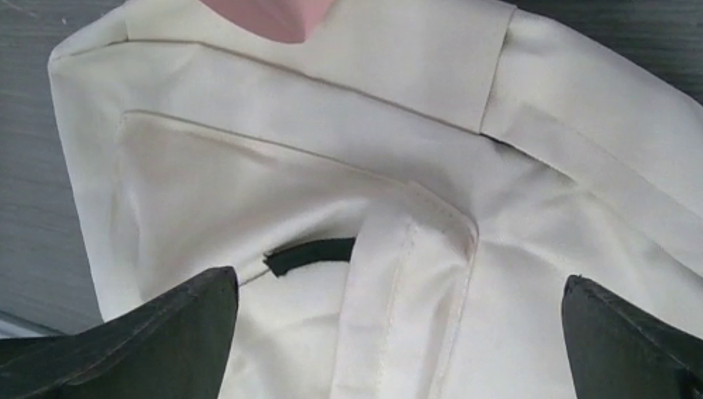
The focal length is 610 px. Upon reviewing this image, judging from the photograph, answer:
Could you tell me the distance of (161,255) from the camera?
0.30m

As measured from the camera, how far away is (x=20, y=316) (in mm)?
616

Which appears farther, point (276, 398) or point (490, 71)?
point (276, 398)

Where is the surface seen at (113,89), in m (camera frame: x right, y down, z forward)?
(-0.110, -0.051, 0.295)

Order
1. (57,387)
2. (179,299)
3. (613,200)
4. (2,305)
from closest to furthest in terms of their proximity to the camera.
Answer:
(57,387), (179,299), (613,200), (2,305)

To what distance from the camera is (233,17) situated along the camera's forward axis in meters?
0.22

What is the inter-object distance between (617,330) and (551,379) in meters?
0.16

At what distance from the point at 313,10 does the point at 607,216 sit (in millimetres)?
137

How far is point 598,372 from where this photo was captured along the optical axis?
11.4 cm

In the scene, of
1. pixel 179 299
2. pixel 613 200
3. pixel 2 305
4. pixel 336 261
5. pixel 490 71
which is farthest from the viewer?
pixel 2 305

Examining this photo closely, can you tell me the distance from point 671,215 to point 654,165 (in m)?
0.02

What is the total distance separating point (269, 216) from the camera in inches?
10.53

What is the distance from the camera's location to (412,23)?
0.24 m

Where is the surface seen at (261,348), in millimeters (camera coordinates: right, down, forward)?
(-42, 72, 295)

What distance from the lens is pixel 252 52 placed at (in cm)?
27.6

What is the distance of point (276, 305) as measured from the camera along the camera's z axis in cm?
28.1

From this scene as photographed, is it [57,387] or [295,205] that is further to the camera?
[295,205]

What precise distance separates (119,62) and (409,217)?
15.6cm

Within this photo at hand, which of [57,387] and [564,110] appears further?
[564,110]

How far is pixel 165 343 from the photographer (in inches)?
4.28

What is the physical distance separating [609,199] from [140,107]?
0.699 ft

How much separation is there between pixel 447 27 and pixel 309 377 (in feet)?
0.55

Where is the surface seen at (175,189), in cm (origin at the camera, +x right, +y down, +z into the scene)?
(-8.1, -0.4, 29.3)
